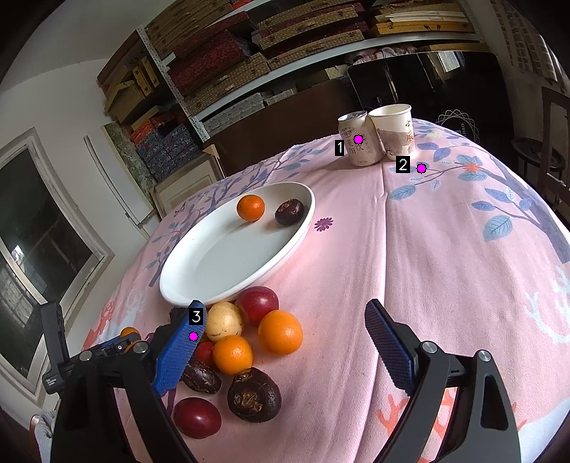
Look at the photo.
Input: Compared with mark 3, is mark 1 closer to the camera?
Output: no
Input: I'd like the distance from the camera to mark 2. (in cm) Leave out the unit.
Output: 26.0
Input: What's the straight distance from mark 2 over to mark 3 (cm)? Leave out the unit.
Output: 33.0
